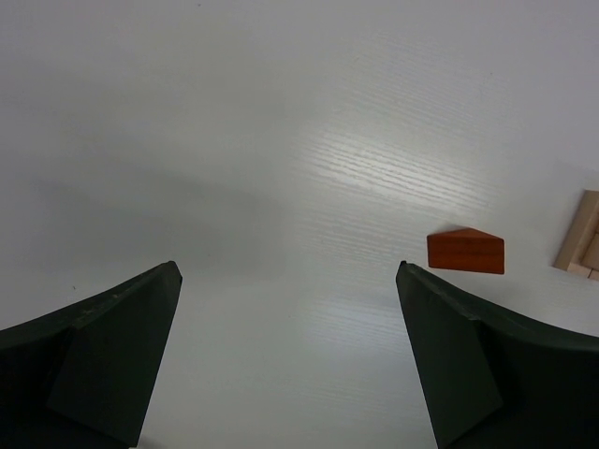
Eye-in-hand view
<question>The reddish-orange block at (462, 250): how long? I need it in cm. Roughly is fine.</question>
<answer>6 cm.</answer>
<question>Looking at the picture, what's the actual width of the reddish-orange block at (462, 250)? I need it in cm. Roughly is fine.</question>
<answer>3 cm.</answer>
